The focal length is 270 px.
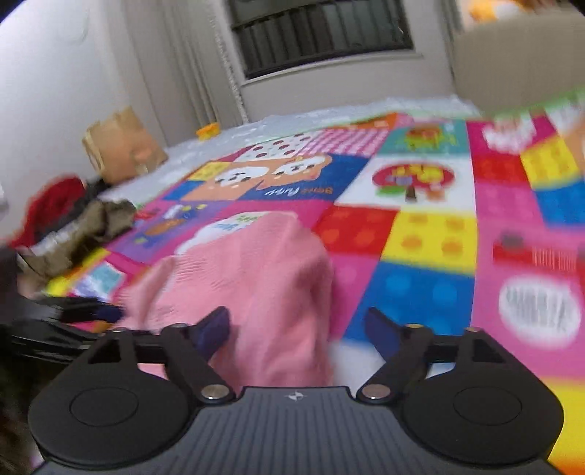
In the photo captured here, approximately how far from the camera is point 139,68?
1419 mm

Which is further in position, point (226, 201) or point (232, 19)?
point (232, 19)

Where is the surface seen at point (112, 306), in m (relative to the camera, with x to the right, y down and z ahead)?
(-0.193, 0.062, 0.235)

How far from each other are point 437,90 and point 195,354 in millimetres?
2106

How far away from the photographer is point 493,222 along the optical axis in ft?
0.80

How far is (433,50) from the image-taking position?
133.7 centimetres

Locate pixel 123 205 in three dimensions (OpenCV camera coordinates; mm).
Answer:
(-436, -108, 585)

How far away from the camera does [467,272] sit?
20.8 centimetres

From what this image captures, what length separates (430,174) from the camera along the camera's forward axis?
36.6 cm

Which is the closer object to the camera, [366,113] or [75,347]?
[75,347]

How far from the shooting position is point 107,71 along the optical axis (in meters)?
1.20

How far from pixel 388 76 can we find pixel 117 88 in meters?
1.88

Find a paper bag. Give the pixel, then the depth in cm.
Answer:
(120, 146), 88.4 cm

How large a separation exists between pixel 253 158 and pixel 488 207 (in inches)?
21.19

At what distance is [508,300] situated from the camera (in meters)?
0.17

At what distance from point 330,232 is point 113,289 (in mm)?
312

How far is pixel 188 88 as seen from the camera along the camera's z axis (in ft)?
6.11

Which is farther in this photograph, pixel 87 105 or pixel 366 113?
pixel 87 105
